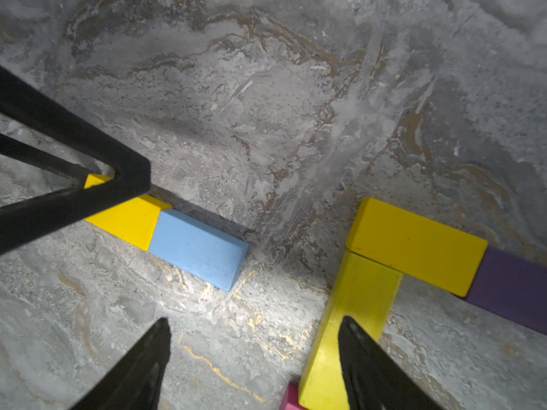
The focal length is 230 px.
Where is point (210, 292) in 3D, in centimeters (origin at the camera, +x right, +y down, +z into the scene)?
(-4.5, 5.7, 15.9)

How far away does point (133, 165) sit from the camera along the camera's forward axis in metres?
0.092

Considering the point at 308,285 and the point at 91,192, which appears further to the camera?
the point at 308,285

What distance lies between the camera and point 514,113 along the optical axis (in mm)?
140

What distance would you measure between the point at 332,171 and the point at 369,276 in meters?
0.061

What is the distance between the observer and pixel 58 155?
0.557ft

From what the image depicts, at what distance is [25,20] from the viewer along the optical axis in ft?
0.564

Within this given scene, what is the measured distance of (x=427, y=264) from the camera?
0.425 ft

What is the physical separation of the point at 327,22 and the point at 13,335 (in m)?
0.328

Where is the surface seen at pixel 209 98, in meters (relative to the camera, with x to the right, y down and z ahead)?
(-0.046, -0.070, 0.159)

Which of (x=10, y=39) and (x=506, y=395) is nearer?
(x=506, y=395)

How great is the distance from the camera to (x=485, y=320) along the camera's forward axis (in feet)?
0.469

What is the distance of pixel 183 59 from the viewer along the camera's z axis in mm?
161

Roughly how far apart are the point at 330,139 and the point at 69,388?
26.3 cm

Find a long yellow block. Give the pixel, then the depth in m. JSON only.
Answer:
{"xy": [361, 284], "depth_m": 0.133}

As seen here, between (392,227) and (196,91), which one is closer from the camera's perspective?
(392,227)

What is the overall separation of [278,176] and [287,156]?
14 mm

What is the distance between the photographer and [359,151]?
0.147 meters
